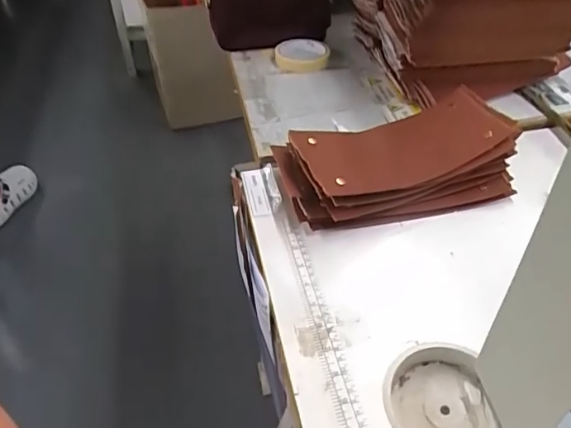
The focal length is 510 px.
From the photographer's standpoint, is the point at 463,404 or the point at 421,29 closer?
the point at 463,404

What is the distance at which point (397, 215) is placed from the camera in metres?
0.559

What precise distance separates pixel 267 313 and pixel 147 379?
1179 mm

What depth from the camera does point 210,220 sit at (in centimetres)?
167.2

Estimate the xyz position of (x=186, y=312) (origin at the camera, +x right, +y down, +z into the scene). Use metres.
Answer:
(-0.297, 0.298, 1.550)

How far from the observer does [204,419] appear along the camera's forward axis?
151.5 centimetres

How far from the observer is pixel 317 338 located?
0.461 metres

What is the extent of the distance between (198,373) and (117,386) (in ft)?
0.743

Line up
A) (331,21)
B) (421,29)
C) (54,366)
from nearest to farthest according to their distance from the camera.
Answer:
(421,29) → (331,21) → (54,366)

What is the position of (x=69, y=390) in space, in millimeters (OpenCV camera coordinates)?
(-595, 489, 1448)

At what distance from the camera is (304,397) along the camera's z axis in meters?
0.434

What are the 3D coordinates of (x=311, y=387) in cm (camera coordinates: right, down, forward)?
(2.3, 15.0, 43.6)

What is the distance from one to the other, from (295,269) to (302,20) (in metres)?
0.525

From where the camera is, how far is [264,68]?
798 mm

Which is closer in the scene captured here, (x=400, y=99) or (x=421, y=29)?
(x=421, y=29)

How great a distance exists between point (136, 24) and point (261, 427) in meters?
1.359

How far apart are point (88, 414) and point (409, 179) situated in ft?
4.222

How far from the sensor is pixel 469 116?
574mm

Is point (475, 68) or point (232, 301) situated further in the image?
point (232, 301)

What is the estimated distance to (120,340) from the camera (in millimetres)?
1505

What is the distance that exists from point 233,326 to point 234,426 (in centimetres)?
29.4

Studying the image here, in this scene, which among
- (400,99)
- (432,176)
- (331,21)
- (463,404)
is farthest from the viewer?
(331,21)

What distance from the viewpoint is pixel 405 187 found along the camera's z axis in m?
0.553
